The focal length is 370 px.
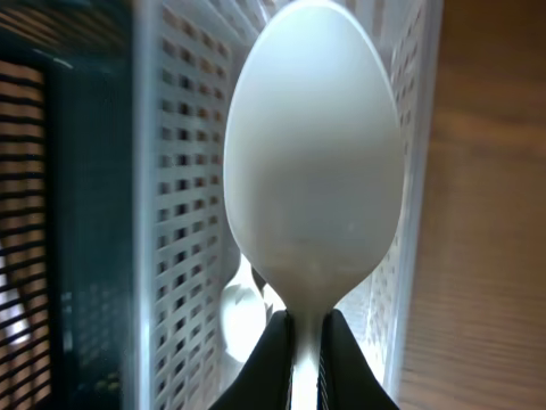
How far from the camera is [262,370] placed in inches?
2.65

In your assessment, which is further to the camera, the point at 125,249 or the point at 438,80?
the point at 125,249

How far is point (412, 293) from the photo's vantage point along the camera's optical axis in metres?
0.240

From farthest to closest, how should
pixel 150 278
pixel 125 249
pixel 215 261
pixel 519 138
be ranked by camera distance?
pixel 125 249
pixel 215 261
pixel 519 138
pixel 150 278

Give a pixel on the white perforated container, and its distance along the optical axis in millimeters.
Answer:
[178,228], 207 millimeters

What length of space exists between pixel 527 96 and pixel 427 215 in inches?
3.64

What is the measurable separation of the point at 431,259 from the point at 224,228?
0.140 m

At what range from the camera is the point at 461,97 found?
216 millimetres

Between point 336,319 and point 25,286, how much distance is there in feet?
0.851

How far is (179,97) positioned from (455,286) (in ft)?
0.667

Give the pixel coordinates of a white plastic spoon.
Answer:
(314,181)

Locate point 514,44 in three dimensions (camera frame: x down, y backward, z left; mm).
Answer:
(-95, -205, -143)

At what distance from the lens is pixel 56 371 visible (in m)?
0.296

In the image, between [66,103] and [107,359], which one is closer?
[66,103]

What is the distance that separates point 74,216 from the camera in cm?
28.7

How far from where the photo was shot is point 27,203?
263 millimetres

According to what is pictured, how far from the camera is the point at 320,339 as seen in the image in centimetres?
9.6

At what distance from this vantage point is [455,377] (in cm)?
24.0

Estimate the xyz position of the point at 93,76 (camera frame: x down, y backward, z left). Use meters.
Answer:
(-0.089, -0.267, 0.124)
